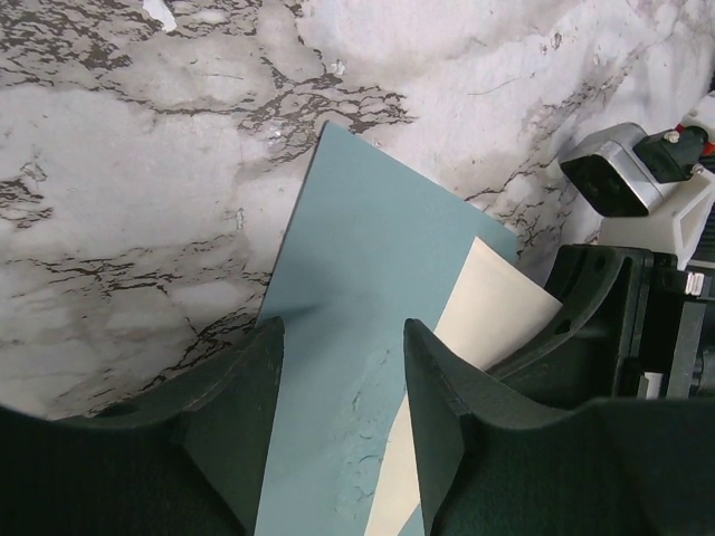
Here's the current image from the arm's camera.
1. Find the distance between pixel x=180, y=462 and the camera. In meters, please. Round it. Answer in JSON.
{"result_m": 0.07}
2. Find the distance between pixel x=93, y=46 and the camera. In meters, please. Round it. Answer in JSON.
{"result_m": 0.10}
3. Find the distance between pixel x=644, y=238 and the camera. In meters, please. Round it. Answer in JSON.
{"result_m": 0.21}
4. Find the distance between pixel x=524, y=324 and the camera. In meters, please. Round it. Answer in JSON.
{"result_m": 0.21}
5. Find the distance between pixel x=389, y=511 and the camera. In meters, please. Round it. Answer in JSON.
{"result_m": 0.22}
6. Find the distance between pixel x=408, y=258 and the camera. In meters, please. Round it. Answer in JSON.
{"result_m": 0.18}
